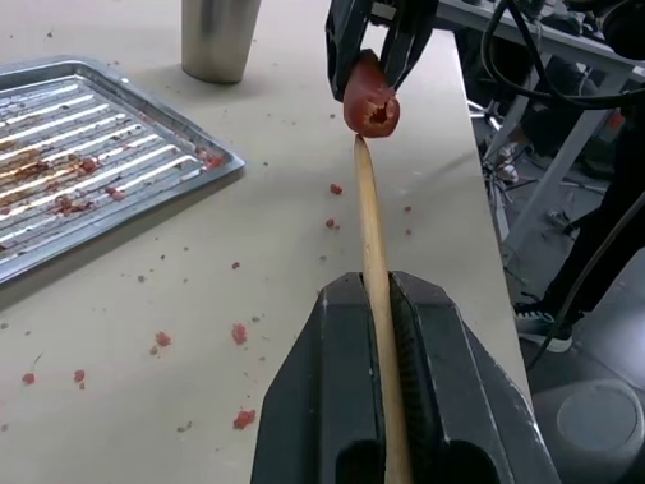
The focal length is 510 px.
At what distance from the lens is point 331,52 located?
0.669 ft

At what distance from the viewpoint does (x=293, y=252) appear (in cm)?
25.9

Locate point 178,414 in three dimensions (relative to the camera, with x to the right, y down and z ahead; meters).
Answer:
(-0.051, 0.061, 0.177)

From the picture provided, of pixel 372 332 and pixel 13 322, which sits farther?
pixel 13 322

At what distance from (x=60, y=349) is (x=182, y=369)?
4.4cm

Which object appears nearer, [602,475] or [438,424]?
[438,424]

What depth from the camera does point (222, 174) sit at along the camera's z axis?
28.8 centimetres

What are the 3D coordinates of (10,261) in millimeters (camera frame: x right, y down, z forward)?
(-126, 8, 207)

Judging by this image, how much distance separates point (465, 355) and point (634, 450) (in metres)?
0.356

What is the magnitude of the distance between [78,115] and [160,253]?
0.414 ft

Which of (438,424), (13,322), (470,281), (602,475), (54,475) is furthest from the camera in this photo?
(602,475)

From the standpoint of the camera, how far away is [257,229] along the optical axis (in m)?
0.267

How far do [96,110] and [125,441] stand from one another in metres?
0.220

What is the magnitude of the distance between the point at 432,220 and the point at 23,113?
0.248 m

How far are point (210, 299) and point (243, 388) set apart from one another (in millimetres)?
48

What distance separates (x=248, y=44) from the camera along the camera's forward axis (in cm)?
39.5

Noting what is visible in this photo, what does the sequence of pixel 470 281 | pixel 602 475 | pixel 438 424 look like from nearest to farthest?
pixel 438 424
pixel 470 281
pixel 602 475

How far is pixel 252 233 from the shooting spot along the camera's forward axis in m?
0.263

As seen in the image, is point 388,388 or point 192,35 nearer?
point 388,388

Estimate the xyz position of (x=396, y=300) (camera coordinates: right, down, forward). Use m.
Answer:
(0.013, 0.010, 0.086)

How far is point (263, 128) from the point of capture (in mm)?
360

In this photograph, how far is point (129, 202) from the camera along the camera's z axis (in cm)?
25.2

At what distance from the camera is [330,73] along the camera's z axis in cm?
20.4
